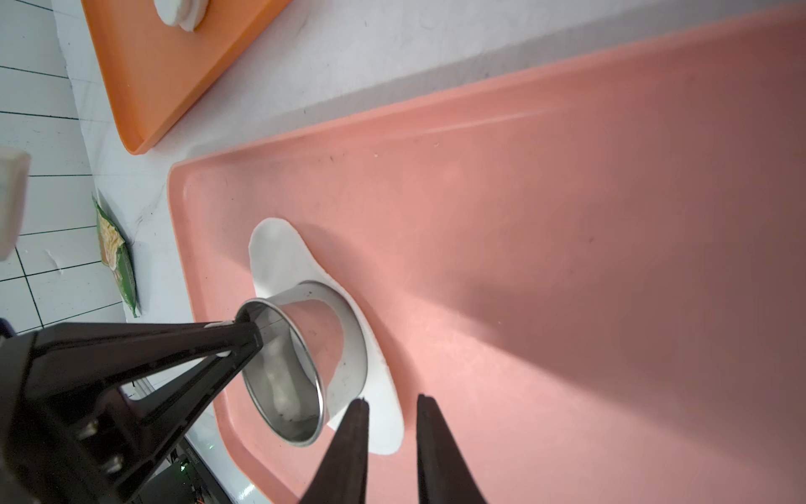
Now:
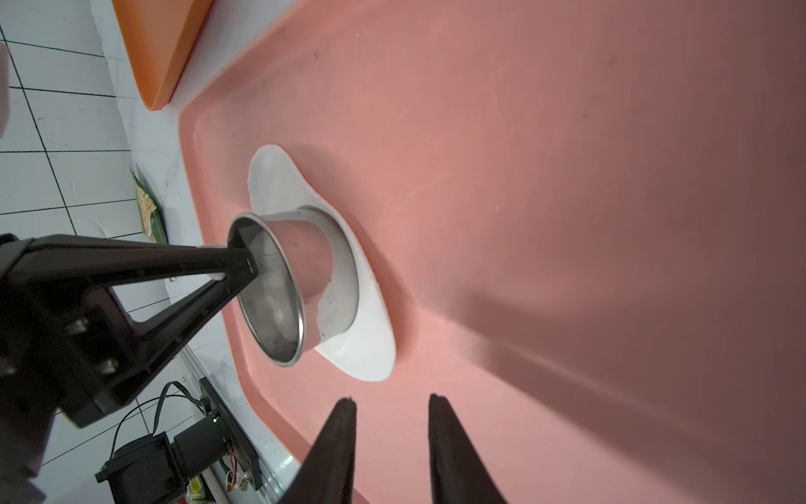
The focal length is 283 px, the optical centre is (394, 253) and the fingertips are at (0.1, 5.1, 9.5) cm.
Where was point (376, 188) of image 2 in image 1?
[387, 282]
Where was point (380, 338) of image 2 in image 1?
[390, 416]
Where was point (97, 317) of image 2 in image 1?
[105, 413]
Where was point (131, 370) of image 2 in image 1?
[137, 464]
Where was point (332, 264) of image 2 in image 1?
[343, 345]
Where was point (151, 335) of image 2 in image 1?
[153, 418]
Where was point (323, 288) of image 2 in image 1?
[334, 369]
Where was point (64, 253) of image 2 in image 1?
[75, 352]
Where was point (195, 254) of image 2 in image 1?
[204, 336]
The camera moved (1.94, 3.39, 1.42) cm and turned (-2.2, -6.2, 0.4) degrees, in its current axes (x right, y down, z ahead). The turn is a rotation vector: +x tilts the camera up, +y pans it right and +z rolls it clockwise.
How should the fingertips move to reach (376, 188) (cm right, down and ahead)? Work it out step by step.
Match in image 1: (387, 282)
Lens distortion: small, but non-square pixels can throw off triangulation
Estimated depth ≈ 12.2 cm
Right of the camera ≈ -0.8 cm
Down from the camera ≈ -2.6 cm
From the fingertips = (right, down, depth) − fingertips = (-0.8, -2.6, 12.2) − (0.1, 5.1, 9.5) = (-0.9, -7.7, 2.7) cm
Between the fingers? no
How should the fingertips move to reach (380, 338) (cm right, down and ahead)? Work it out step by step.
Match in image 1: (390, 416)
Lens distortion: small, but non-square pixels can throw off triangulation
Estimated depth ≈ 13.4 cm
Right of the camera ≈ -0.7 cm
Down from the camera ≈ 3.7 cm
From the fingertips = (right, down, depth) − fingertips = (-0.7, 3.7, 13.4) − (0.1, 5.1, 9.5) = (-0.8, -1.4, 3.9) cm
Between the fingers? no
